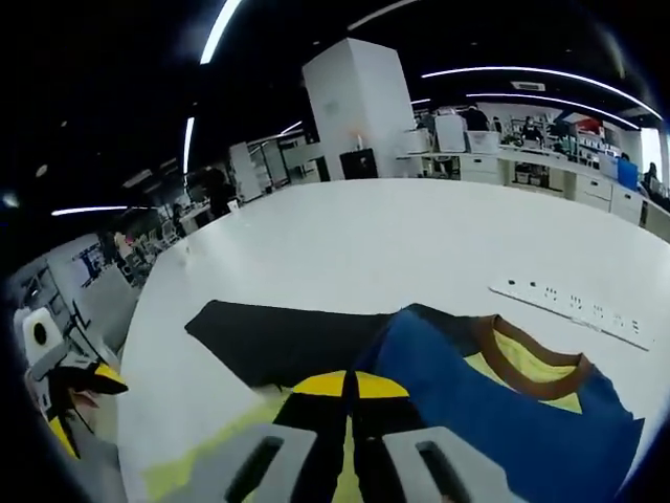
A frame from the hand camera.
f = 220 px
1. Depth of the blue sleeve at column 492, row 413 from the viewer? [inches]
4.5
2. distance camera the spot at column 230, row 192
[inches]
150.5
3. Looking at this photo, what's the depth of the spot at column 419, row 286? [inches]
11.1
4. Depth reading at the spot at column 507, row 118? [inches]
137.6
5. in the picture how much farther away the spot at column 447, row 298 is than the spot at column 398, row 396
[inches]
6.7
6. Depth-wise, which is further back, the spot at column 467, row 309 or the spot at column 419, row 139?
spot at column 419, row 139
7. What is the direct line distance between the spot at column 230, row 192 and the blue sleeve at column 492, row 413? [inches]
185.9
